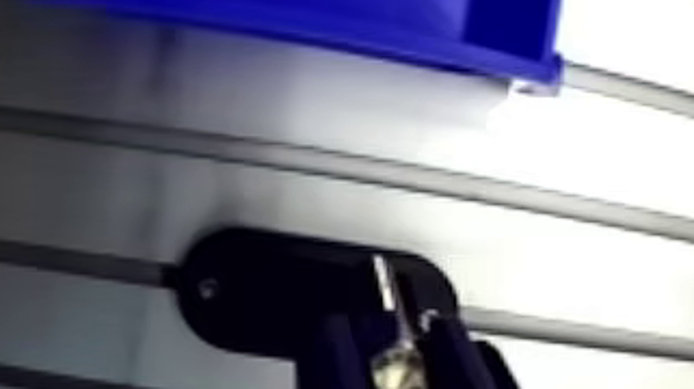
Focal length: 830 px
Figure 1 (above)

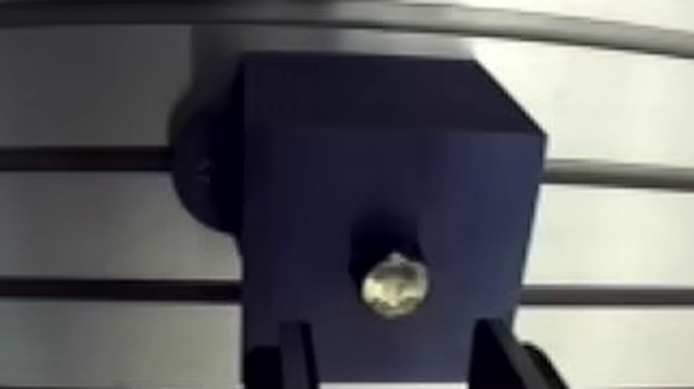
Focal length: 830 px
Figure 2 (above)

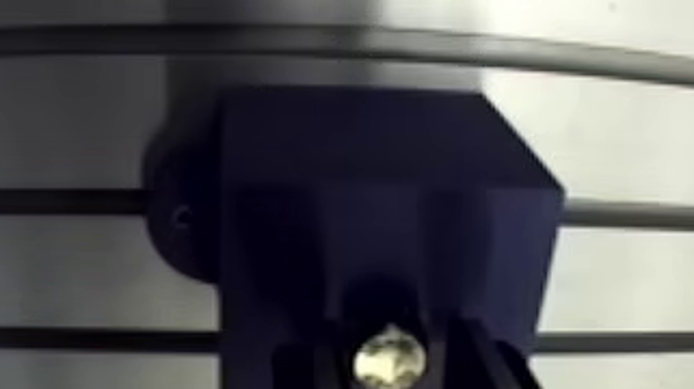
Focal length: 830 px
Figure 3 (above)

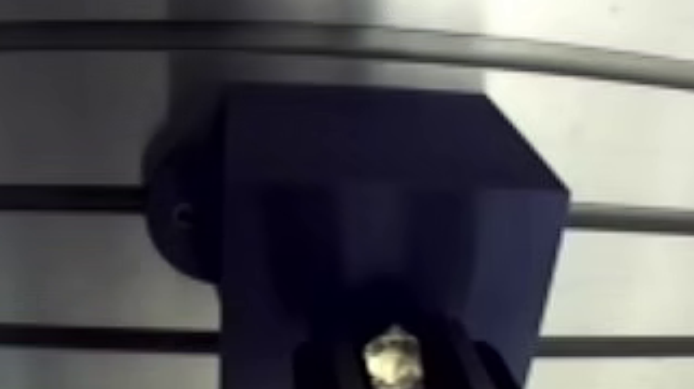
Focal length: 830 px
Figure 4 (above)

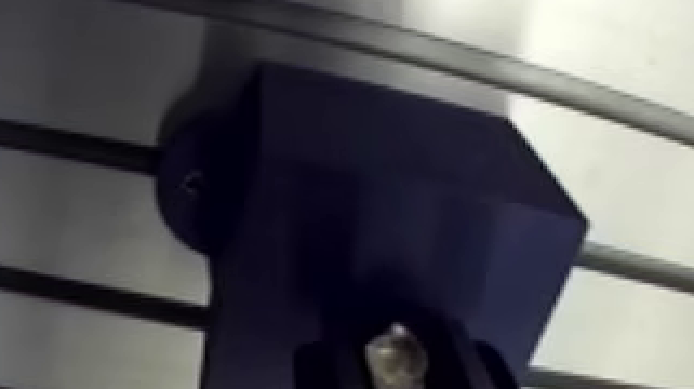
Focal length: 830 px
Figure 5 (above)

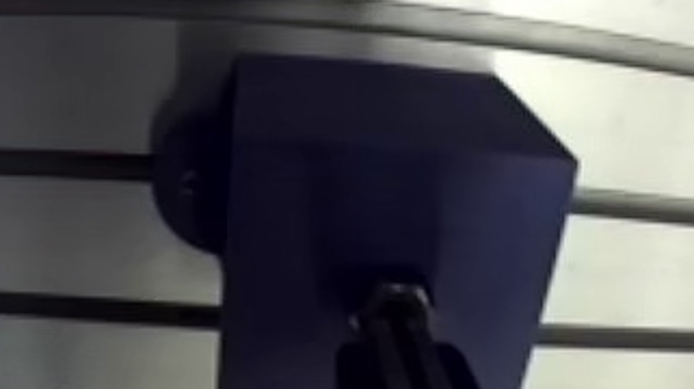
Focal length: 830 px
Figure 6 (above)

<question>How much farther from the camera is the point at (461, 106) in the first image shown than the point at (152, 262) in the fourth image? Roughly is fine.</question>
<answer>57 millimetres</answer>
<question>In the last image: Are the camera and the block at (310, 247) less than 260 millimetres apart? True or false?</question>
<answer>true</answer>
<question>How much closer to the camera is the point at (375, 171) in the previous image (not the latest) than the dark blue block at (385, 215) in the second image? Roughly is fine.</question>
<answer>29 millimetres</answer>
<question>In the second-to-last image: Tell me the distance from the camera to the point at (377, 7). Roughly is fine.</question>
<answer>~225 millimetres</answer>
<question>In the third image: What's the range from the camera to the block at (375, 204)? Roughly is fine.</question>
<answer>~173 millimetres</answer>
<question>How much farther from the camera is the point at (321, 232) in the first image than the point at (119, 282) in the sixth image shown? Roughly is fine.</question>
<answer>51 millimetres</answer>
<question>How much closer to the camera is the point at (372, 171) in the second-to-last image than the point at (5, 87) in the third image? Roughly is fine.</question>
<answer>49 millimetres</answer>
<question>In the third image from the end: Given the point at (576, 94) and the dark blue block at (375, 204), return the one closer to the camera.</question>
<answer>the dark blue block at (375, 204)</answer>
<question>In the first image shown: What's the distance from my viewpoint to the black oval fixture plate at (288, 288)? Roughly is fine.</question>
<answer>~291 millimetres</answer>
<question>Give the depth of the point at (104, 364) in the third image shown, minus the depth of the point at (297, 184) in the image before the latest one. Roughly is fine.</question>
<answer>95 millimetres</answer>
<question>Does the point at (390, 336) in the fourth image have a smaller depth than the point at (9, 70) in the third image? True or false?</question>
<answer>true</answer>
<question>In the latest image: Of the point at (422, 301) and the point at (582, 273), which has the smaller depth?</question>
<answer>the point at (422, 301)</answer>
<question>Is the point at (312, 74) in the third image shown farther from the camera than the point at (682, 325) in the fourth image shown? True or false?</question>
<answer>false</answer>
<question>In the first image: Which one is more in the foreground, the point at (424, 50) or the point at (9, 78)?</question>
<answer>the point at (424, 50)</answer>
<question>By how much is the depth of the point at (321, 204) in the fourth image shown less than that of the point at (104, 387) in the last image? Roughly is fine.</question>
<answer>98 millimetres</answer>
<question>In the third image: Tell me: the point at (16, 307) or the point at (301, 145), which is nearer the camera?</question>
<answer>the point at (301, 145)</answer>
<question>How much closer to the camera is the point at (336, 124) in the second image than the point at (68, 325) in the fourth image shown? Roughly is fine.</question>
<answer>61 millimetres</answer>
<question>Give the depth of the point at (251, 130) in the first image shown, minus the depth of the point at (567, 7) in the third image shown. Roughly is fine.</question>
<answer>66 millimetres</answer>
